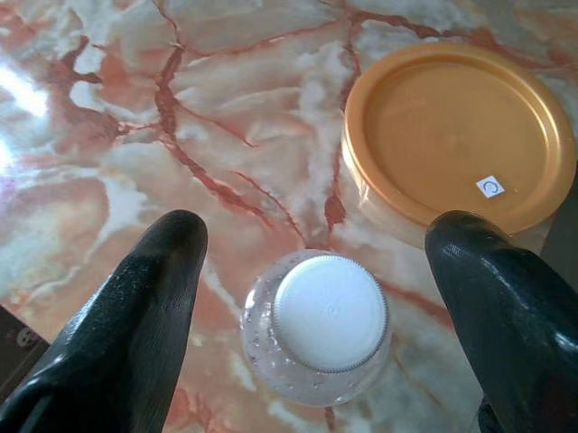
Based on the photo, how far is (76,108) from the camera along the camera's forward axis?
25.1 centimetres

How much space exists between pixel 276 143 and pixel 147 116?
9.1cm

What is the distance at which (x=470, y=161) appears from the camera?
18.4cm

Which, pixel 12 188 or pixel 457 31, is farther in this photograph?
pixel 457 31

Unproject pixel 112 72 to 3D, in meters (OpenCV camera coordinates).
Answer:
(-0.129, -0.103, 0.263)

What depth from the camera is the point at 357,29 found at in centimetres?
28.0

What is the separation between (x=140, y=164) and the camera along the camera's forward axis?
23.5 cm

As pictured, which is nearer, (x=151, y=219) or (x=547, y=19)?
(x=151, y=219)

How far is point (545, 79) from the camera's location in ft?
0.88

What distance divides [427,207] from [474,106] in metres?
0.07

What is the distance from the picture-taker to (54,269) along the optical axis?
20.9cm

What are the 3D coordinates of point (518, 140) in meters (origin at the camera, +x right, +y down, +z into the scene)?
(0.117, -0.039, 0.187)

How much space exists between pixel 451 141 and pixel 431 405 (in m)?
0.14

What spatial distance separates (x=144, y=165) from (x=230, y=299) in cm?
10.4

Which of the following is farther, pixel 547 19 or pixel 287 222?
pixel 547 19

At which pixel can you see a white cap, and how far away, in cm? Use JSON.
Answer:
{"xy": [330, 311], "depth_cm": 10.3}

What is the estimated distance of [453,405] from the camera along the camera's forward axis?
7.23 inches

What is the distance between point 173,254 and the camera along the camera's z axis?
0.252 ft
